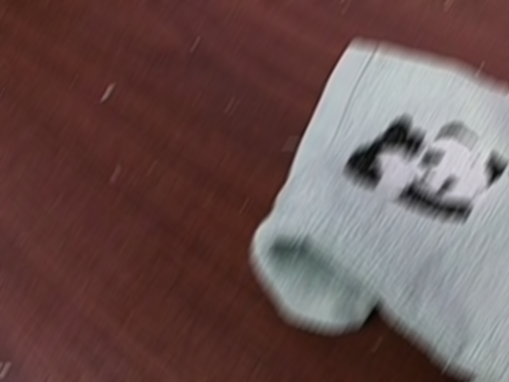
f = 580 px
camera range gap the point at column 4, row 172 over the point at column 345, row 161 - 7.5 centimetres
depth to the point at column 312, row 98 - 27.8 centimetres
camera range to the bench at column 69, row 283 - 26.1 centimetres
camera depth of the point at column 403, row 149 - 23.5 centimetres
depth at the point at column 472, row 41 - 27.6 centimetres
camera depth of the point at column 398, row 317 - 18.8 centimetres
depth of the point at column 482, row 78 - 26.4 centimetres
